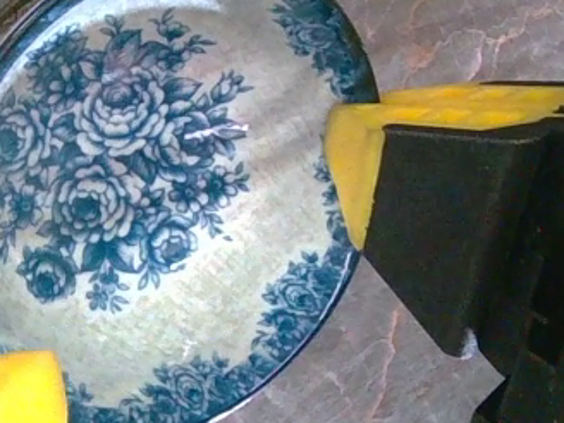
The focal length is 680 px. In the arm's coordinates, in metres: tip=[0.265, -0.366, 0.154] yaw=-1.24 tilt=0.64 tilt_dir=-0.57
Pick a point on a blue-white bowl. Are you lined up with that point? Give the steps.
Blue-white bowl: at (136, 215)
Going straight down, the gripper lands at: (112, 236)
Offset right in the image: about 0.008 m
Offset up in the image: about 0.005 m
Image right, in the arm's axes = (cos(yaw), sin(yaw)) = (cos(-1.24), sin(-1.24)) = (0.325, -0.946)
Image up, in the arm's axes = (-sin(yaw), cos(yaw)) = (0.946, 0.325)
Move = offset right * image right + offset up * image up = 0.008 * (0.325, -0.946) + 0.005 * (0.946, 0.325) = (0.007, -0.006) m
Goal = tip + move = (0.265, -0.366) + (0.007, -0.006) = (0.272, -0.372) m
Length of the move = sqrt(0.007^2 + (-0.006)^2) = 0.009 m
Lined up (within 0.02 m)? 0.009 < 0.02, so yes
